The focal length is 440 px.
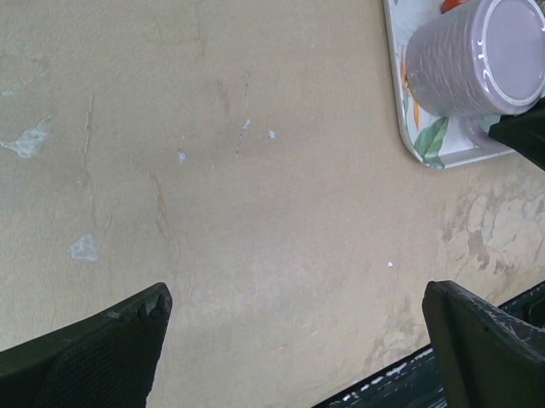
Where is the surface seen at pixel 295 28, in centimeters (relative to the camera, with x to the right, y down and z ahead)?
(1.9, -13.7, 34.6)

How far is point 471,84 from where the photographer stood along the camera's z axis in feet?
1.079

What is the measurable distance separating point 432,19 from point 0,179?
346 millimetres

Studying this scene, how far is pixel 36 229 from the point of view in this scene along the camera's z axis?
27.8 cm

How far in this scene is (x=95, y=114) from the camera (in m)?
0.289

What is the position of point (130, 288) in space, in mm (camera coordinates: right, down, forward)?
(-92, 56, 302)

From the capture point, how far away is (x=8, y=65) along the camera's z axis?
269 mm

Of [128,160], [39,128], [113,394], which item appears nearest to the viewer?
[113,394]

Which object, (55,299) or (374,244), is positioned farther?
(374,244)

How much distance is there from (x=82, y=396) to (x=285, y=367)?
0.275 metres

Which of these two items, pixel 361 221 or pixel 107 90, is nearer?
pixel 107 90

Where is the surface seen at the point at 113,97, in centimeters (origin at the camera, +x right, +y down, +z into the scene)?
(-9.9, -6.7, 29.3)

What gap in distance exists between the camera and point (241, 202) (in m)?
0.333

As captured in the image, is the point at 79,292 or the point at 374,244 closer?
the point at 79,292

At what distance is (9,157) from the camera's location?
271 mm

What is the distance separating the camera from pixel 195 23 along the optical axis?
313 mm

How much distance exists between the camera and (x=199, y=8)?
1.030 ft

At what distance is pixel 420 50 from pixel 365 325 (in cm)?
24.9

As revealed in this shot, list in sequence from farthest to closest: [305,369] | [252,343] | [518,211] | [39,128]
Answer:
[518,211] > [305,369] > [252,343] > [39,128]

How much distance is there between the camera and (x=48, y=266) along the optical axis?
28.1cm

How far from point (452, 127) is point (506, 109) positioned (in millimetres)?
91

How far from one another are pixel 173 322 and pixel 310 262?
0.116 meters
